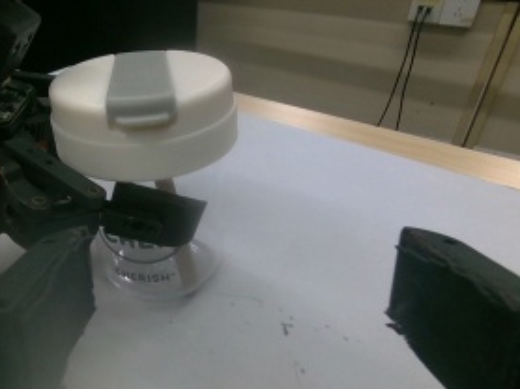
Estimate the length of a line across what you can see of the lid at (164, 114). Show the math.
Physical size ~ 7.5 cm
Edge pixels: (51, 122), (234, 110)
Size in pixels = sqrt((234 - 51)**2 + (122 - 110)**2) = 183 px
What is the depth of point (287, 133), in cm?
39.5
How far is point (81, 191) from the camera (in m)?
0.15
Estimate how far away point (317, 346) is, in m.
0.20
